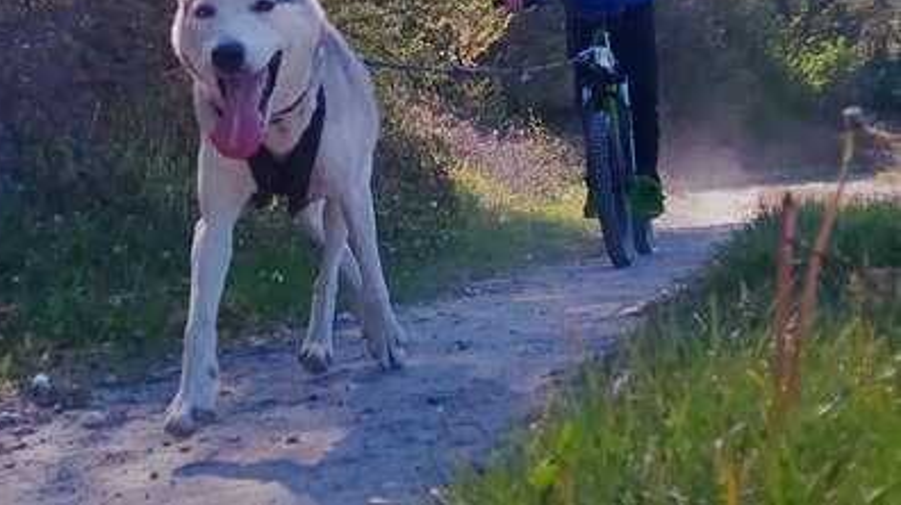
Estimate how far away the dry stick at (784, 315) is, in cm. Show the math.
Edges: (787, 192), (778, 411)
Physical span ~ 33.4 cm
Span in pixels = sqrt((787 - 778)**2 + (411 - 192)**2) = 219 px
Focal length ~ 1390 px
Depth = focal length * physical span / span in pixels = 1390 * 33.4 / 219 = 212.0 cm
